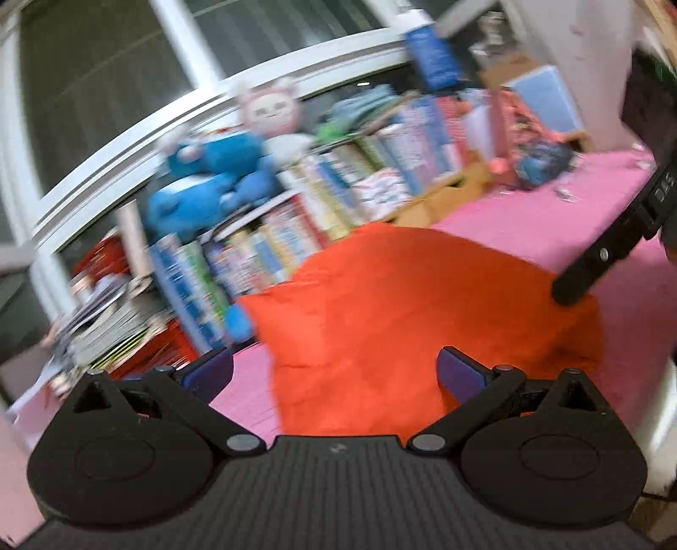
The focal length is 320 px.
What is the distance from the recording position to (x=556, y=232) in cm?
37.3

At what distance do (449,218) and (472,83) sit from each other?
43.2 centimetres

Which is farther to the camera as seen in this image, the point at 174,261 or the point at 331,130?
the point at 331,130

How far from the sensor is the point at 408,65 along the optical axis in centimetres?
90.3

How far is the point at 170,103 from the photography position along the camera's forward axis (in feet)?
2.17

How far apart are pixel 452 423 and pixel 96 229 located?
3.039 ft

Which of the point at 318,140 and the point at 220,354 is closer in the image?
the point at 220,354

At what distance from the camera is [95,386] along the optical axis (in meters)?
0.07

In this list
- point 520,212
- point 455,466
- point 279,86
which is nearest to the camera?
point 455,466

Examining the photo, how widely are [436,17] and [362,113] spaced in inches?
21.06

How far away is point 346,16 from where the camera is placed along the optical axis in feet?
2.97

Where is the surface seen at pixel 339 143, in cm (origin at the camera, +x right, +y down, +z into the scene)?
(0.5, -31.8, 72.7)

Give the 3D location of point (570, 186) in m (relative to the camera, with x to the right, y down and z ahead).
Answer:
(0.461, -0.173, 0.483)

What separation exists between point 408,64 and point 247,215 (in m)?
0.79

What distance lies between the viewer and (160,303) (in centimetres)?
56.7

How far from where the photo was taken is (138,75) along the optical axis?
0.71m

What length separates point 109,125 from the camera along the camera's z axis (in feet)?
2.35

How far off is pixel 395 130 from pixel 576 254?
1.789ft

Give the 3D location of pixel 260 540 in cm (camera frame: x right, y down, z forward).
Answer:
(-1.1, 3.9, 3.3)

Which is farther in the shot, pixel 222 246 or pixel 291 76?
pixel 291 76

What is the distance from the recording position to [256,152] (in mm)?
633

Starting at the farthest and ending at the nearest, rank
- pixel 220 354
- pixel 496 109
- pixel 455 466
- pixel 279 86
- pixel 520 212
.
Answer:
pixel 279 86 → pixel 496 109 → pixel 520 212 → pixel 220 354 → pixel 455 466

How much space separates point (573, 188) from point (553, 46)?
41.3 cm
